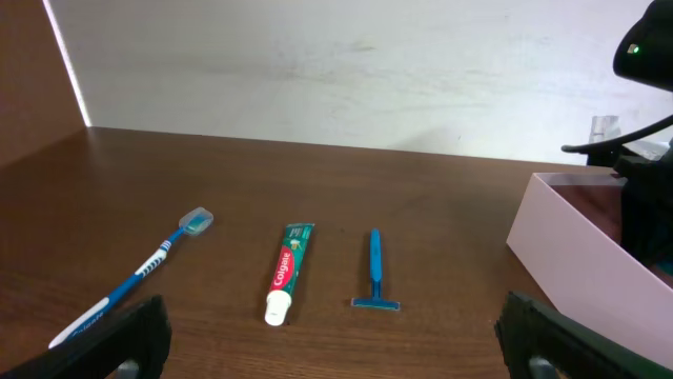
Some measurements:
(1) how far to the toothbrush near [197, 220] from the fingertips
Reply in plain English.
Solution: 34.4 cm.
(2) how far to the toothpaste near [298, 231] from the fingertips
Reply in plain English.
Solution: 29.3 cm.
